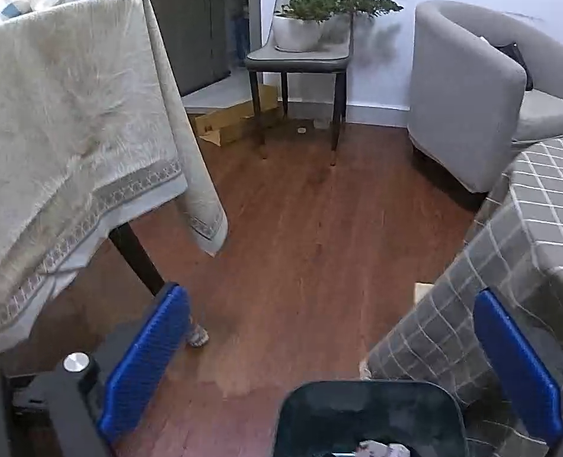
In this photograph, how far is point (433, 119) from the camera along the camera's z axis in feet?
3.827

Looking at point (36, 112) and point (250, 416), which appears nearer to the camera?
point (36, 112)

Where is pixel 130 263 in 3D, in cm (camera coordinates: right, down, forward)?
(-27.5, 6.8, 62.3)

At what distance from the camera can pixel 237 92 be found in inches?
91.78

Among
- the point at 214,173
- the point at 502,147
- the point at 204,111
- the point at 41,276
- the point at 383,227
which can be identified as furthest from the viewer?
the point at 204,111

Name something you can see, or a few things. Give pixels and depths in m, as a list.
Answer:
- wood floor (307, 243): 1.084 m

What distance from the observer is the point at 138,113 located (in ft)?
1.374

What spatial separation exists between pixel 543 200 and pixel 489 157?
771 mm

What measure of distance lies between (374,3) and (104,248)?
1389mm

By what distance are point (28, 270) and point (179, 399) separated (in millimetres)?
511

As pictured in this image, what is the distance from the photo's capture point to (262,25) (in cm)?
163.6

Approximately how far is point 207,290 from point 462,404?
71.6cm

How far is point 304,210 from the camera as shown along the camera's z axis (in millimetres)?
1212

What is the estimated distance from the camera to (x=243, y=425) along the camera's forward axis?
654 mm

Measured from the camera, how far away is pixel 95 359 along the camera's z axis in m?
0.076

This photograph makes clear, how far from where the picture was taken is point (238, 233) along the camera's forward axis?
1.141 m

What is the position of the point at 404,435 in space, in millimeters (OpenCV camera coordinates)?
(190, 354, 513)
